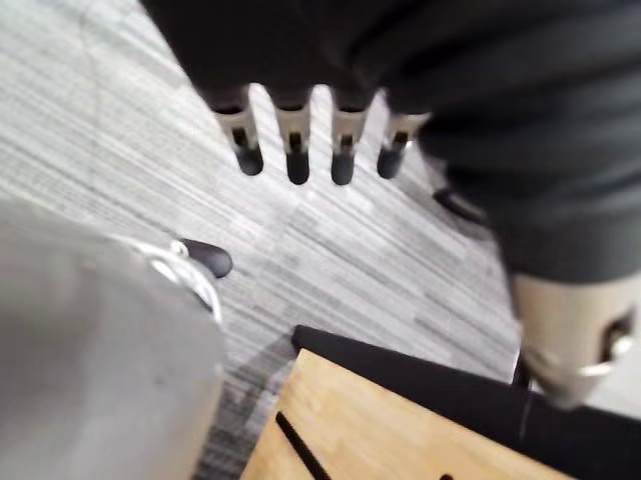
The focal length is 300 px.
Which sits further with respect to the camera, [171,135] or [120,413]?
[171,135]

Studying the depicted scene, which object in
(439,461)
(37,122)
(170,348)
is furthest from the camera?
(37,122)

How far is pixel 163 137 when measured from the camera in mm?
582

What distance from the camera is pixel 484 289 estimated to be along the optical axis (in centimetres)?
80.5

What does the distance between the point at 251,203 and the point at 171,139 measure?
191 millimetres

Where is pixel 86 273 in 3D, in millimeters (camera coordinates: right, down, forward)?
(-113, 12, 140)

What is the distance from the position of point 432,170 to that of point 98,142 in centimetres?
74.2

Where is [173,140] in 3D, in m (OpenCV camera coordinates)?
(-0.304, -0.209, 0.587)

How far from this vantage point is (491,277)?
0.823m

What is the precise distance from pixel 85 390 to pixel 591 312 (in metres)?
0.178

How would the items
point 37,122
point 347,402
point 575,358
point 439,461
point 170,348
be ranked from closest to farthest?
point 575,358
point 170,348
point 439,461
point 347,402
point 37,122

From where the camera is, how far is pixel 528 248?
0.076 metres

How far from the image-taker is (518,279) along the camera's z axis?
0.088 m

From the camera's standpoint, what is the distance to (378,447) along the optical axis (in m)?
0.270

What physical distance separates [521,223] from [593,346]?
0.200 feet

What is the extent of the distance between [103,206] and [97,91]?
221 mm

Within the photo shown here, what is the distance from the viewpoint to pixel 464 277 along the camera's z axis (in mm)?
790

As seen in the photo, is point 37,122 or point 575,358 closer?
point 575,358

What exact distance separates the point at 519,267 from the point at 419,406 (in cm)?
21.4

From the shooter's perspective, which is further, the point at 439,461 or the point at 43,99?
the point at 43,99

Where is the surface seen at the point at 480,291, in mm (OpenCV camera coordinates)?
(396, 115, 800)

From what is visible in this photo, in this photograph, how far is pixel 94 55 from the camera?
0.564 m

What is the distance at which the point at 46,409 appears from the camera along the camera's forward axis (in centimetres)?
10.7
